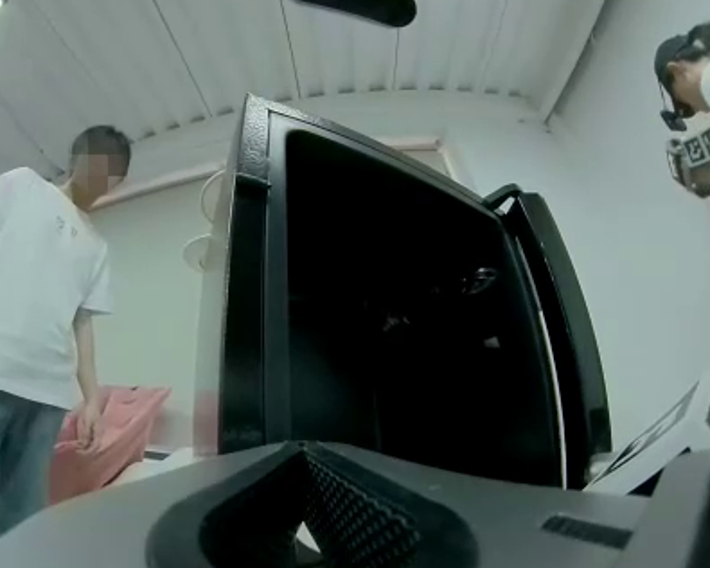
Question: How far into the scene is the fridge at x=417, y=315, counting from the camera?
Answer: 419 mm

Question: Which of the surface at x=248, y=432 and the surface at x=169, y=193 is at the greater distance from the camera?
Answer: the surface at x=169, y=193

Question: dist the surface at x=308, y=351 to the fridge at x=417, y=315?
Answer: 188 mm

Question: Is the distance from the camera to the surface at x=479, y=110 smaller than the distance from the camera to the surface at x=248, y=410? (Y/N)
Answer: N

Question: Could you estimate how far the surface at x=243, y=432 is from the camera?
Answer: 105 mm

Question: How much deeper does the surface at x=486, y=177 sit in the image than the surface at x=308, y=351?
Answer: 1236 mm

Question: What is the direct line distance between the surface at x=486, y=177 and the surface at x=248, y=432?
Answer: 1960 mm

